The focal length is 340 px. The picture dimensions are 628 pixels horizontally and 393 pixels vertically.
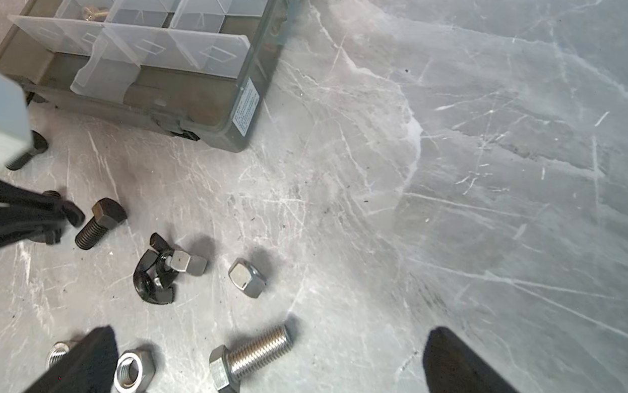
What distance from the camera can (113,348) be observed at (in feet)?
0.311

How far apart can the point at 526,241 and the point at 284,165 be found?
0.513 feet

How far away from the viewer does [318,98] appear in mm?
267

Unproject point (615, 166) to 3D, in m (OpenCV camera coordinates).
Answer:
(0.171, -0.019, 0.220)

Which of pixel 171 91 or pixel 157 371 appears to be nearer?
pixel 157 371

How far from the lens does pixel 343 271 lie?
0.760 feet

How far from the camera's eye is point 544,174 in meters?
0.226

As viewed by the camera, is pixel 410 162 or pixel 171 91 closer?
pixel 410 162

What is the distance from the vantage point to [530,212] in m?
0.222

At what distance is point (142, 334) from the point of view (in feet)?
0.807

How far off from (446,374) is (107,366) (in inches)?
3.45

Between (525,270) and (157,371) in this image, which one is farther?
(157,371)

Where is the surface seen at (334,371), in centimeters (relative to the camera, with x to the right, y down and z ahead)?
(1.0, 9.5, 21.9)

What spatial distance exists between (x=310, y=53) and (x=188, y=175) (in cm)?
14.2

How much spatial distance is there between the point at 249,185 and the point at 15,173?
0.264m

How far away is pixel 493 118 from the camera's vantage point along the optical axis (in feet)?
0.784

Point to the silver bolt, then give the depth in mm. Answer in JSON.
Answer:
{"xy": [248, 355], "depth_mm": 214}

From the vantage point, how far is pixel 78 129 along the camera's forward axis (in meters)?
0.311
